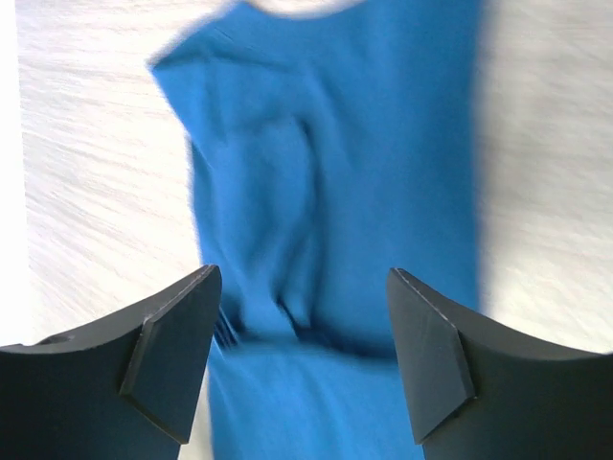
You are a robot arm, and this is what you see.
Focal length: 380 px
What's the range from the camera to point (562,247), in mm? 173 millimeters
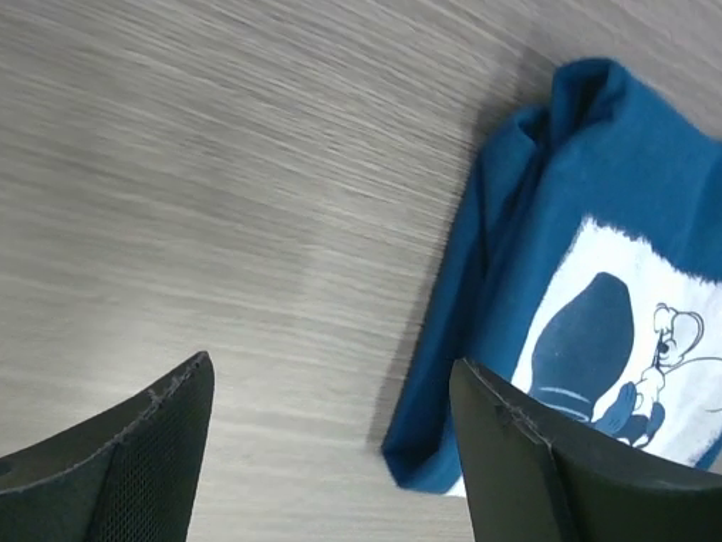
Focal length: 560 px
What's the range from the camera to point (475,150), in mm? 263 millimeters
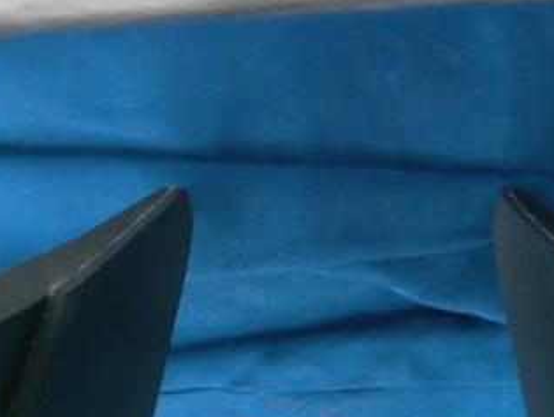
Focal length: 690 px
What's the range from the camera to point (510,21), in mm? 129 millimeters
